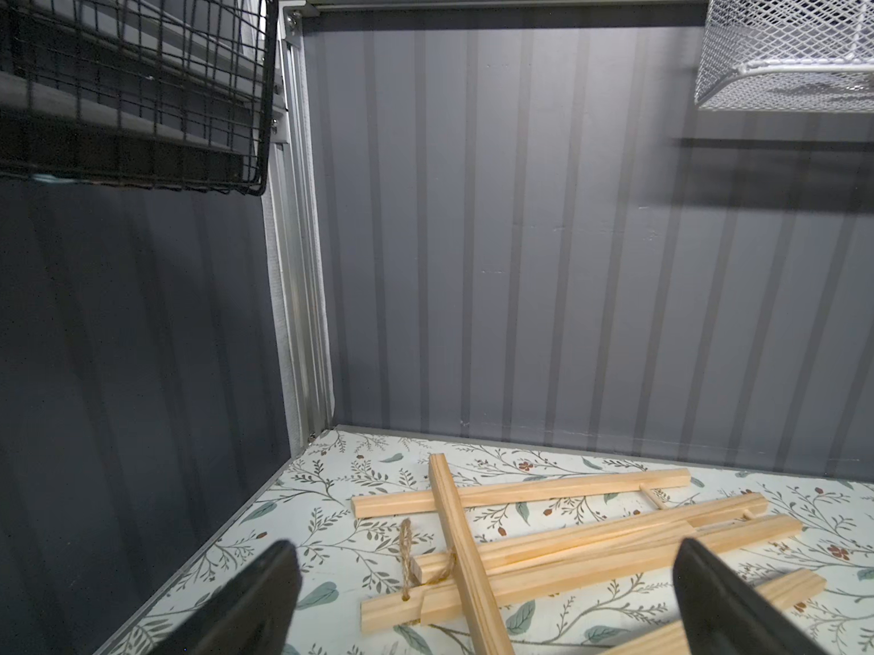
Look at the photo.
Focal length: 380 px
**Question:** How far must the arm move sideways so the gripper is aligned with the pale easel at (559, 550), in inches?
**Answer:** right 2.4

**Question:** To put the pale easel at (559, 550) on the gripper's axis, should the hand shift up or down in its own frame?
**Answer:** down

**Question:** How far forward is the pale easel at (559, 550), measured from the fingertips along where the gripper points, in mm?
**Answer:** 142

